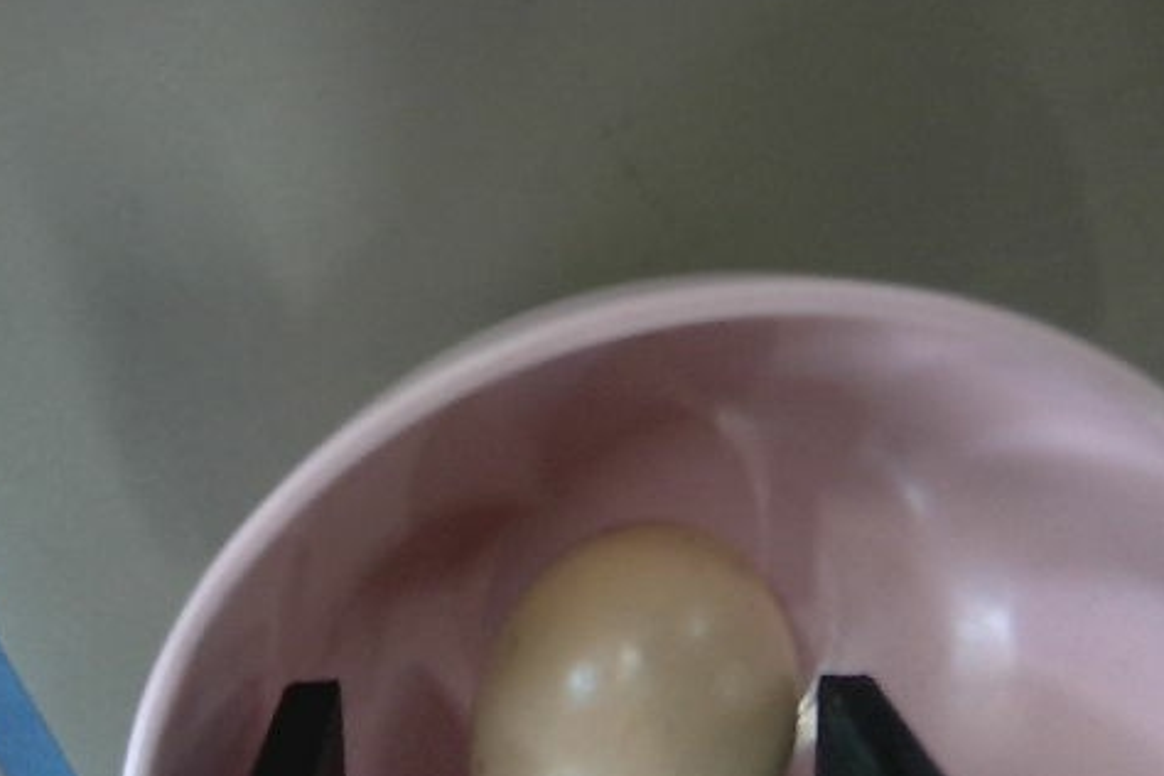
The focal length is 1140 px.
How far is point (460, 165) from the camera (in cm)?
15.5
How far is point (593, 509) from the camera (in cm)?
16.6
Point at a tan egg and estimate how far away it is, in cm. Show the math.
Position in the image: (639, 688)
Opposite edges: (475, 718), (794, 718)
Apparent span = 794 - 475 = 319 px
True span: about 4.2 cm
Distance from the camera = focal length * true span / apparent span = 1140 * 4.2 / 319 = 15.0 cm
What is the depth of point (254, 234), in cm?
15.6
